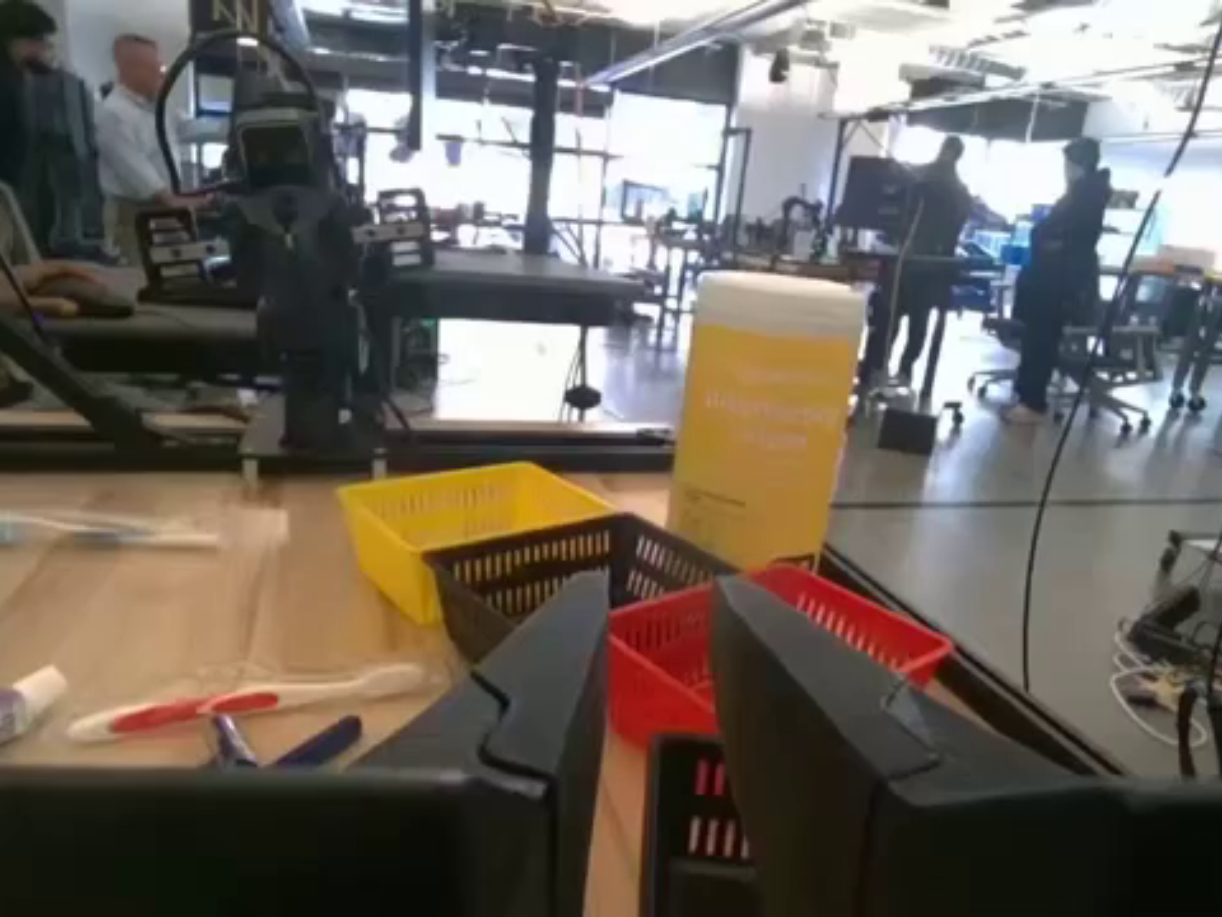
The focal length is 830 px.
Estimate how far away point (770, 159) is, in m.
4.34
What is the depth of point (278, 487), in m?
0.68
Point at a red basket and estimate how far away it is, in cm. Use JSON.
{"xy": [663, 701], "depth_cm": 36.7}
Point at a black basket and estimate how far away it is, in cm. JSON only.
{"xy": [497, 574], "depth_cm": 49.2}
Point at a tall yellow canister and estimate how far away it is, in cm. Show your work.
Position in the image: (782, 322)
Edges: (684, 409), (843, 432)
Size in pixels = √((843 − 684)² + (432 − 409)²) = 161 px
Physical size ≈ 9.9 cm
Distance from the camera = focal length × physical size ÷ size in pixels = 830 × 9.9 ÷ 161 = 51.0 cm
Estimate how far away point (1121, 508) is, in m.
3.47
